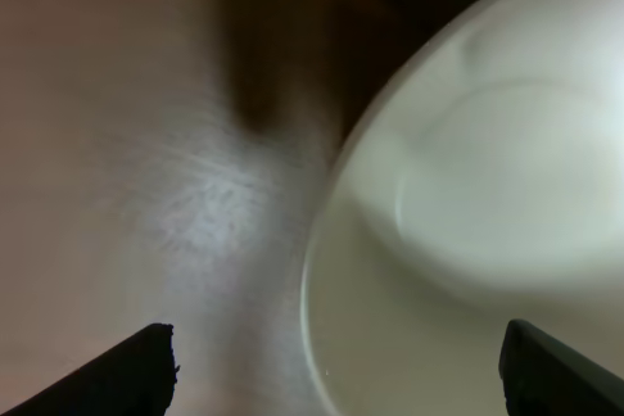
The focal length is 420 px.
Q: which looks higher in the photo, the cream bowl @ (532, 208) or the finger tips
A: the cream bowl @ (532, 208)
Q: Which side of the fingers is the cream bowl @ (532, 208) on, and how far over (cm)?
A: right by 8.4
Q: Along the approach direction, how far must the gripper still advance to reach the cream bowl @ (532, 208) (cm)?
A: 8.1
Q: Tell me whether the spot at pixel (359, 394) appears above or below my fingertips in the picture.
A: below
